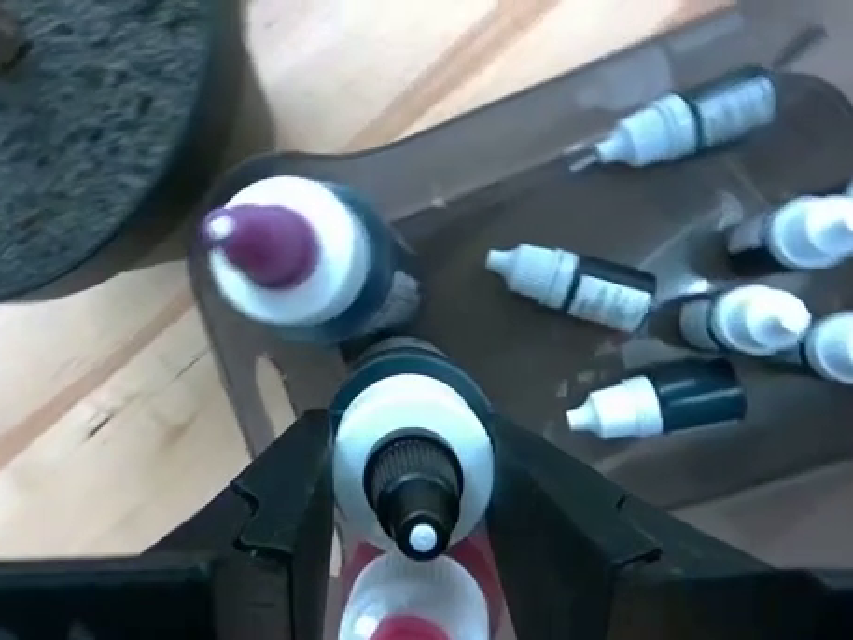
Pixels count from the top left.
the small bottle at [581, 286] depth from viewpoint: 7.0 inches
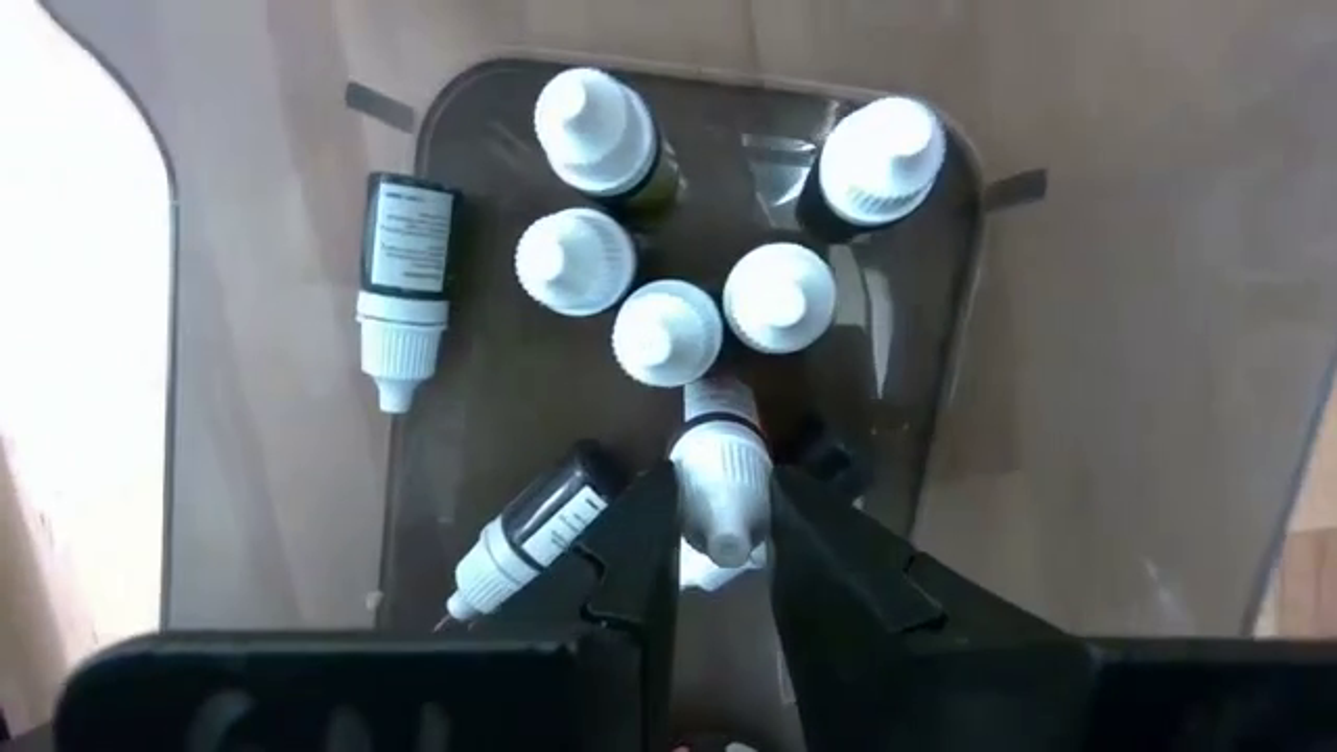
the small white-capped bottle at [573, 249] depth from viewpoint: 3.8 inches
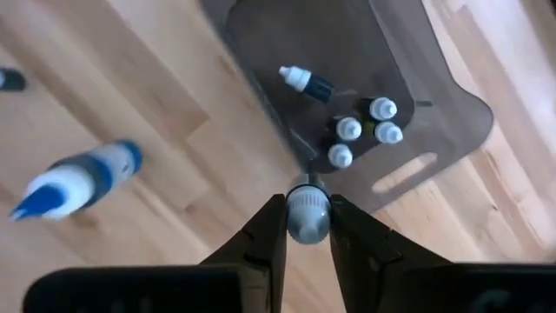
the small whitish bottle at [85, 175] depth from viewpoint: 6.8 inches
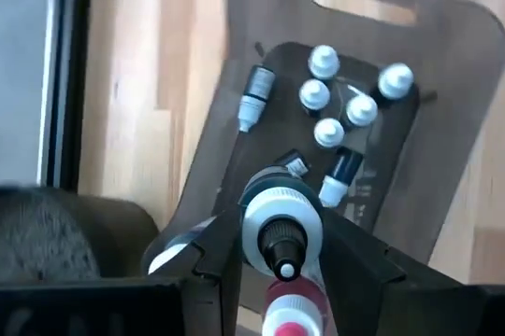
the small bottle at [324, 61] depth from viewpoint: 7.3 inches
